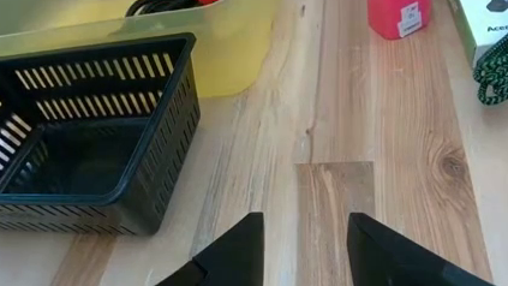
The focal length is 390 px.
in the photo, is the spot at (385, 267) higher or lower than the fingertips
Lower.
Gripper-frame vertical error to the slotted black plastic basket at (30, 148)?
Down: 2.5 centimetres.
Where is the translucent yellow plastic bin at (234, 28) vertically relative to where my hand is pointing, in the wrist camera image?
Up: 5.2 centimetres.
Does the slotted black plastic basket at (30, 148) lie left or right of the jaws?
Left.
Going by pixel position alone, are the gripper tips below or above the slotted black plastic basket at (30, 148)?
Below.
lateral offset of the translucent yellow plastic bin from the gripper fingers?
Left: 3.2 centimetres.
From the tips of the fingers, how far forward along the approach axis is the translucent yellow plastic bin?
13.6 centimetres.
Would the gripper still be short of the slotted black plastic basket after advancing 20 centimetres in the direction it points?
No.
